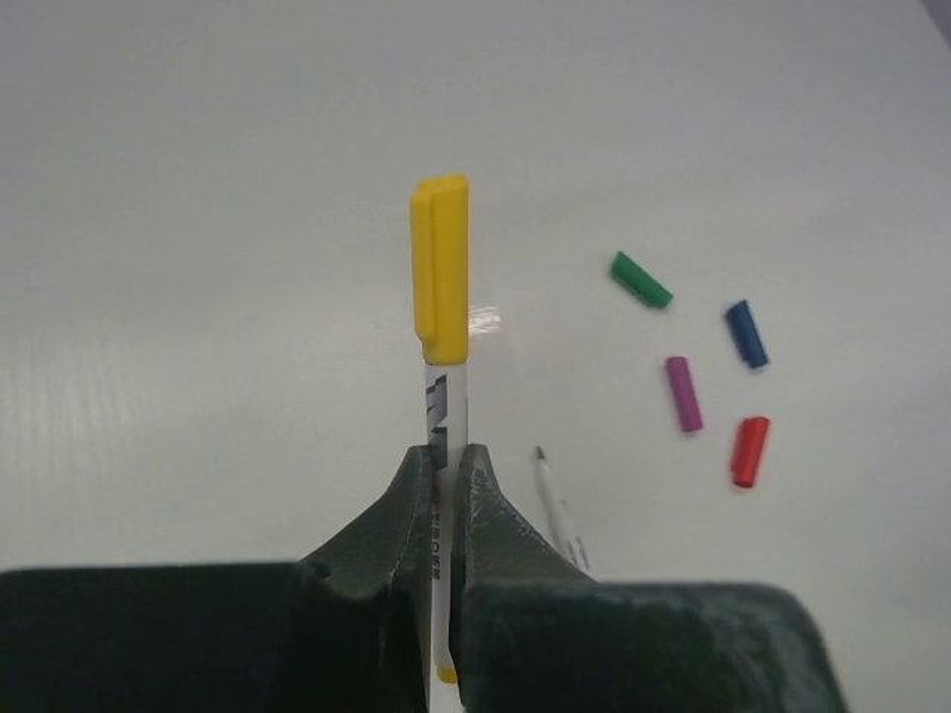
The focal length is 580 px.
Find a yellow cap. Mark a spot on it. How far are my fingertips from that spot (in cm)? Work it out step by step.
Where the fingertips would meet: at (451, 459), depth ≈ 14.8 cm
Yellow cap: at (440, 199), depth ≈ 11.8 cm
Forward = object depth - fingertip depth = 11.8 - 14.8 = -3.0 cm
Right of the fingertips ≈ -0.1 cm
Down from the fingertips ≈ -5.8 cm
Total distance = √(forward² + right² + down²) = √((-3.0)² + (-0.1)² + (-5.8)²) = 6.5 cm
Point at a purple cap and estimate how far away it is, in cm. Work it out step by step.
Pixel: (678, 372)
Edge pixels: (674, 357), (693, 431)
Size in the image = √((693 - 674)² + (431 - 357)²) = 76 px
Physical size ≈ 4.2 cm
Distance = focal length · physical size / size in the image = 580 · 4.2 / 76 = 32.1 cm
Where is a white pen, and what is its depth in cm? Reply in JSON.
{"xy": [546, 489], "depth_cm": 28.0}
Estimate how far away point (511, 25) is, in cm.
39.1
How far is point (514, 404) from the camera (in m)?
0.297
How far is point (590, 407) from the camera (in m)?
0.307
